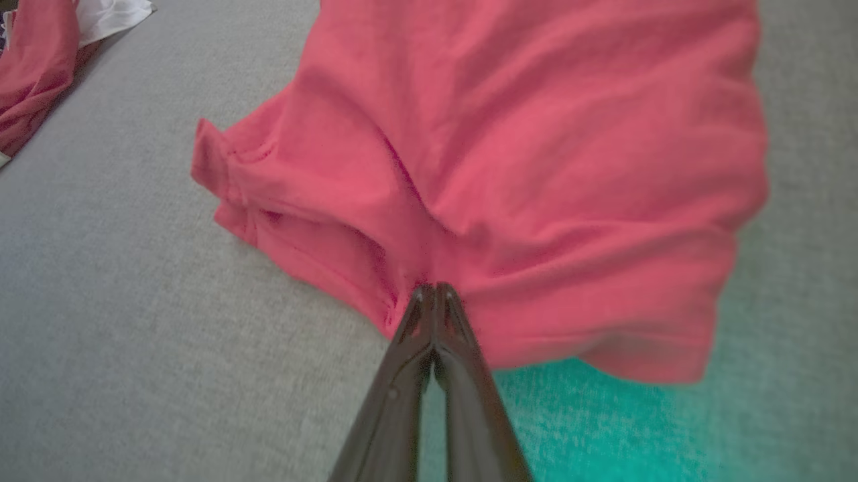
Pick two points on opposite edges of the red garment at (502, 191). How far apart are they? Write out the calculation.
True size ≈ 16.7 cm
Edges: (211, 191), (766, 191)
Size in pixels = 766 - 211 = 555 px
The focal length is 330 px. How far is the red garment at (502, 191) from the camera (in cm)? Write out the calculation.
Depth = focal length × true size / size in pixels = 330 × 16.7 / 555 = 9.9 cm
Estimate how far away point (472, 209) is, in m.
0.093
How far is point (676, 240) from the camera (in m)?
0.077
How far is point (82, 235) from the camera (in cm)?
17.0
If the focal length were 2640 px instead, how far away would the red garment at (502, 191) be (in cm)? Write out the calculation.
Depth = focal length × true size / size in pixels = 2640 × 16.7 / 555 = 79.4 cm
